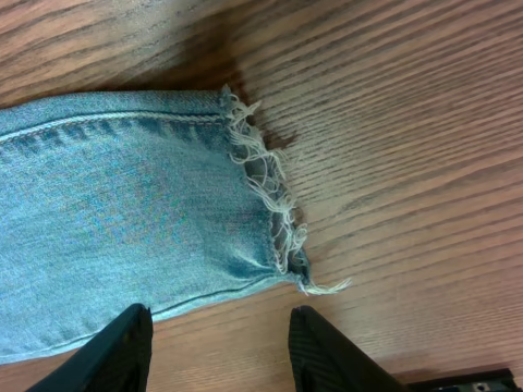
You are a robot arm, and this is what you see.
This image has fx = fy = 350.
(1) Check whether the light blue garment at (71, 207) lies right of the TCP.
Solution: no
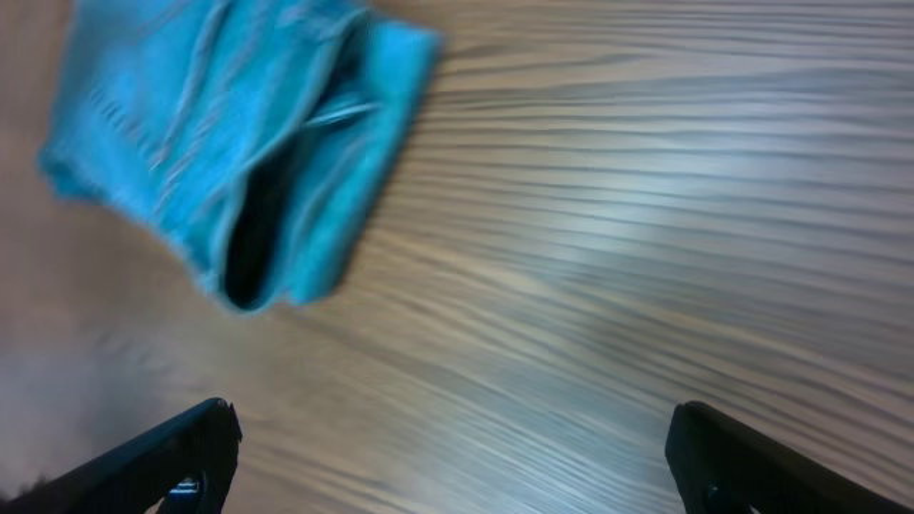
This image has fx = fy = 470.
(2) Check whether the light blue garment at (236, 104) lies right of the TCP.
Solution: no
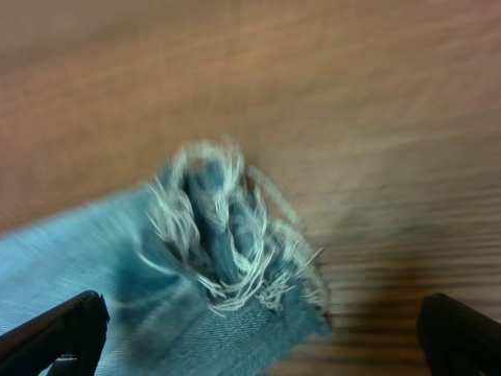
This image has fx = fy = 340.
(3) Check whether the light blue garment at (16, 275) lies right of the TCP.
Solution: no
